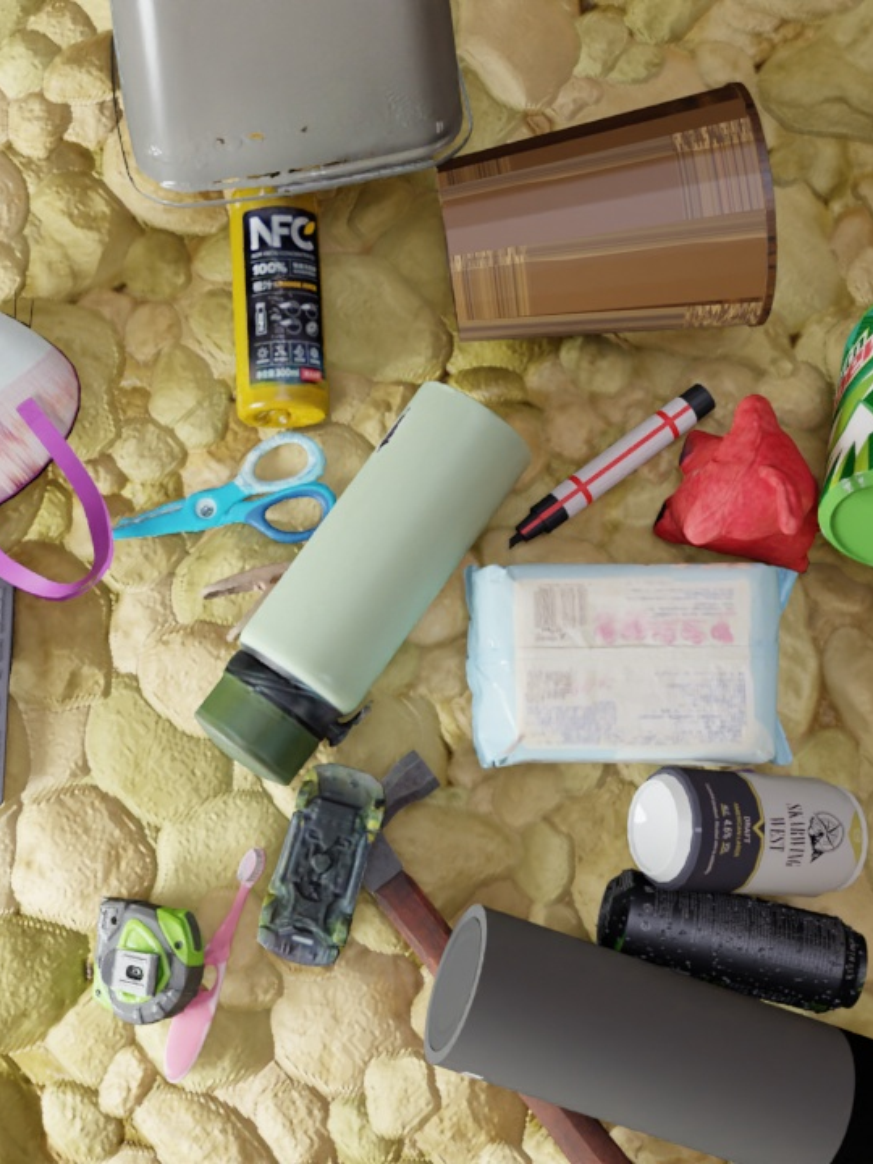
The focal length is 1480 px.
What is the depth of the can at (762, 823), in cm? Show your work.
Edge pixels: (626, 823), (869, 843)
Physical span across the view ~ 13.0 cm
Span in pixels = sqrt((869 - 626)**2 + (843 - 823)**2) = 244 px
Depth = focal length * physical span / span in pixels = 1480 * 13.0 / 244 = 78.9 cm
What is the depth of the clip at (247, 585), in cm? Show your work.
Edge pixels: (287, 561), (229, 641)
Physical span across the view ~ 5.6 cm
Span in pixels = sqrt((287 - 229)**2 + (641 - 561)**2) = 99 px
Depth = focal length * physical span / span in pixels = 1480 * 5.6 / 99 = 83.7 cm
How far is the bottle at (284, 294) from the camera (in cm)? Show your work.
Edge pixels: (271, 187), (280, 430)
Physical span across the view ~ 14.0 cm
Span in pixels = sqrt((280 - 271)**2 + (430 - 187)**2) = 243 px
Depth = focal length * physical span / span in pixels = 1480 * 14.0 / 243 = 85.3 cm
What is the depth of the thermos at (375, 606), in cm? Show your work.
Edge pixels: (480, 402), (240, 762)
Physical span across the view ~ 23.8 cm
Span in pixels = sqrt((480 - 240)**2 + (762 - 402)**2) = 433 px
Depth = focal length * physical span / span in pixels = 1480 * 23.8 / 433 = 81.3 cm
